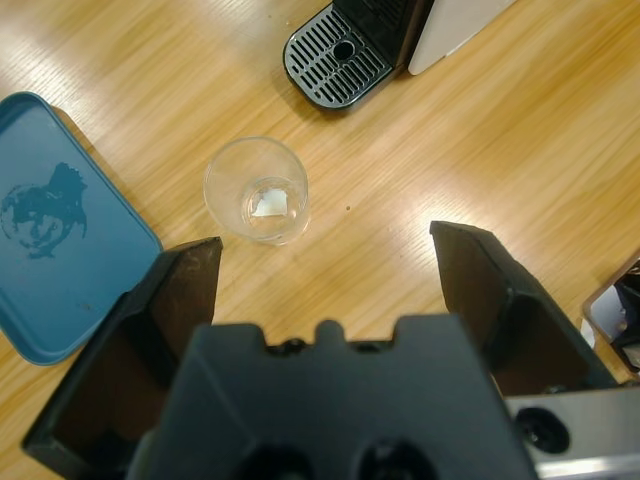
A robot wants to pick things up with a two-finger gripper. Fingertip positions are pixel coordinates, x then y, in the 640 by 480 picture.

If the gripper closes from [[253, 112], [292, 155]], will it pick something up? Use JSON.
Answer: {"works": false, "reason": "finger_hits_object"}

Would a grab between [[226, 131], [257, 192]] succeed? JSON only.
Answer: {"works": true}

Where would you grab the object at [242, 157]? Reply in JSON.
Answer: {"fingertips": [[223, 140], [264, 182]]}

